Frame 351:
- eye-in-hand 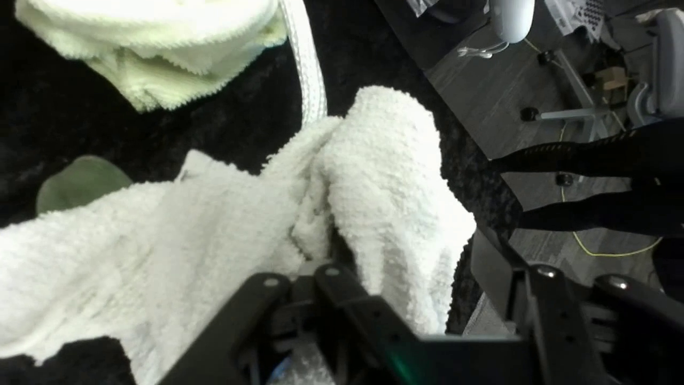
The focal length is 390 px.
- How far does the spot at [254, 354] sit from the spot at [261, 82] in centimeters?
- Between the spot at [261, 82] and the spot at [254, 354], the distance is 19.3cm.
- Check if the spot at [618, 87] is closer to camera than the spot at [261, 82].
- Nope
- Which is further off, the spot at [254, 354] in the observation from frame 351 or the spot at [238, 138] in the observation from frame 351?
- Given the spot at [254, 354] in the observation from frame 351 and the spot at [238, 138] in the observation from frame 351, the farther one from the lens is the spot at [238, 138] in the observation from frame 351.
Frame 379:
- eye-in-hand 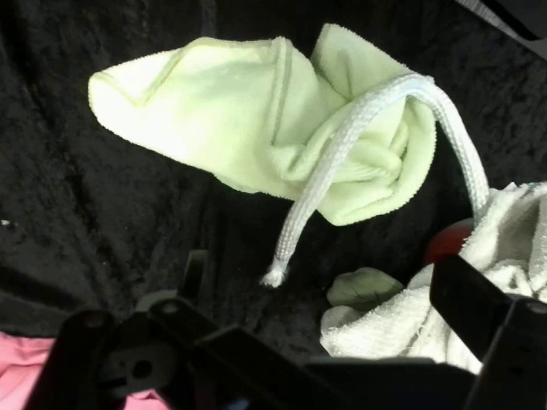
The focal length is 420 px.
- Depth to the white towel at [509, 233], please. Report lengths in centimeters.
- From the viewpoint of this photo, the white towel at [509, 233] is 30.2cm away.
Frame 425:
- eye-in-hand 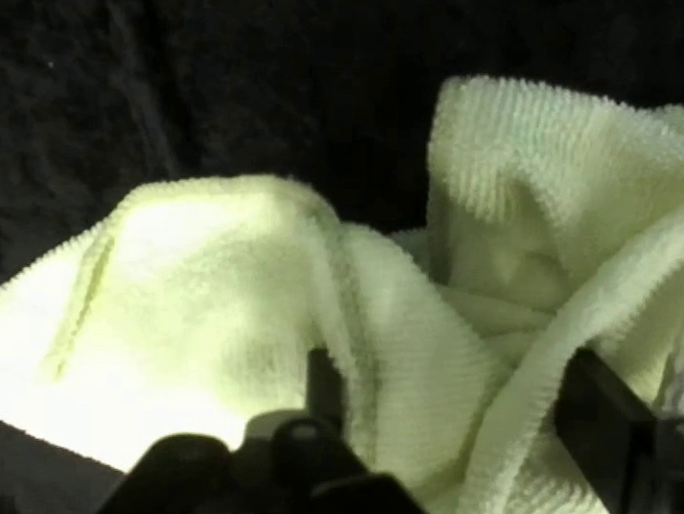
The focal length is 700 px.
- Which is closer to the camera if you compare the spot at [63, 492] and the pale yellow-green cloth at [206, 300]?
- Of the spot at [63, 492] and the pale yellow-green cloth at [206, 300], the camera is closer to the pale yellow-green cloth at [206, 300].
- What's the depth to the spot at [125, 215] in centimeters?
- From where the picture was taken, the spot at [125, 215] is about 17.6cm away.
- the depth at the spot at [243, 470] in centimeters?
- The distance between the lens and the spot at [243, 470] is 11.8cm.
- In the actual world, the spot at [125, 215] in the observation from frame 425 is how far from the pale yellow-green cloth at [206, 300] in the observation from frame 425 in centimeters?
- A string stretched from the spot at [125, 215] in the observation from frame 425 to the pale yellow-green cloth at [206, 300] in the observation from frame 425 would measure 3.0cm.
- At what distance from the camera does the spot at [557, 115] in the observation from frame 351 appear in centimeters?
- The range from the camera to the spot at [557, 115] in the observation from frame 351 is 188.4cm.
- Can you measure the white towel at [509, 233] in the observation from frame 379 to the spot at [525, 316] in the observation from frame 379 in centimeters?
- The estimated distance from the spot at [525, 316] in the observation from frame 379 to the white towel at [509, 233] in the observation from frame 379 is 21.0cm.
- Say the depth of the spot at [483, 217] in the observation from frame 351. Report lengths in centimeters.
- The depth at the spot at [483, 217] in the observation from frame 351 is 34.4cm.
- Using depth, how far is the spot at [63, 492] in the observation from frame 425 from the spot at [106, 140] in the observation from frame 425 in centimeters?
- Going straight from the spot at [63, 492] in the observation from frame 425 to the spot at [106, 140] in the observation from frame 425 covers 12.5cm.
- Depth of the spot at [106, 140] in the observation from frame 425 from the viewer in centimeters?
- The distance from the camera to the spot at [106, 140] in the observation from frame 425 is 19.4cm.
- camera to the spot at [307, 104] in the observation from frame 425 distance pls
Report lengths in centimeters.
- Seen from the camera, the spot at [307, 104] in the observation from frame 425 lies at a depth of 19.1cm.
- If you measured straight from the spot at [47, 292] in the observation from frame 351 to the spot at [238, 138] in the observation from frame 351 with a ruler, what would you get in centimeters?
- The spot at [238, 138] in the observation from frame 351 lies at a distance from the spot at [47, 292] in the observation from frame 351 of about 13.5cm.
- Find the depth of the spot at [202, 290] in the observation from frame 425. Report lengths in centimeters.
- The depth at the spot at [202, 290] in the observation from frame 425 is 17.1cm.
